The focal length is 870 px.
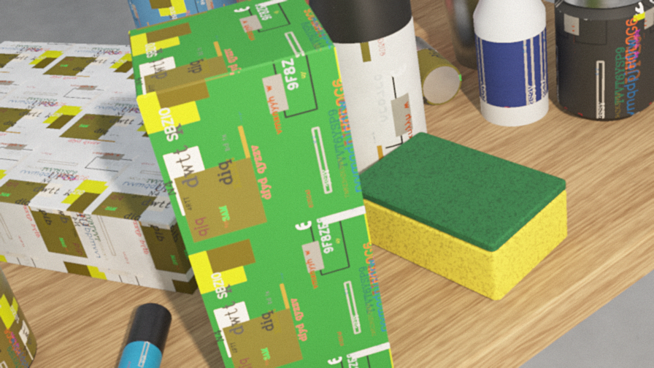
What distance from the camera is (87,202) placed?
1.706 ft

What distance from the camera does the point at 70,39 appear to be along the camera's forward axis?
2.73 metres

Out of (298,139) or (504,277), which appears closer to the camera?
(298,139)

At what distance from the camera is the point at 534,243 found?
1.557 feet

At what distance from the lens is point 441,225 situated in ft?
1.53

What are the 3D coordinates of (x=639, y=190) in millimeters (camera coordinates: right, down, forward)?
(189, 4, 527)

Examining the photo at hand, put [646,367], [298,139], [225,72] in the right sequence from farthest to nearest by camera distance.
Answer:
[646,367], [298,139], [225,72]

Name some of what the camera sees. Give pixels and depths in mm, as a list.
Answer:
- battery (147,337): 462 mm
- sponge (463,212): 471 mm

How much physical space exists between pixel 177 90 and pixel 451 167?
22.5 cm

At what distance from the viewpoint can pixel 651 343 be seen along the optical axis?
1300 mm

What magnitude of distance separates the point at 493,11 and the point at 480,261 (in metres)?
0.19

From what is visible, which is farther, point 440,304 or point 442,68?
point 442,68

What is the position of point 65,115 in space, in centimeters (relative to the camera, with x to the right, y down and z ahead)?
(-18.8, -5.0, 62.4)

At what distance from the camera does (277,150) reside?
0.35 m

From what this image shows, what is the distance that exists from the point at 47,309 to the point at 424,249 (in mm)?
232

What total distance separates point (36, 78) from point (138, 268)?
242mm

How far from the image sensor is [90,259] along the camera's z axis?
53.7 cm

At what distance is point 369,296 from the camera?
402mm
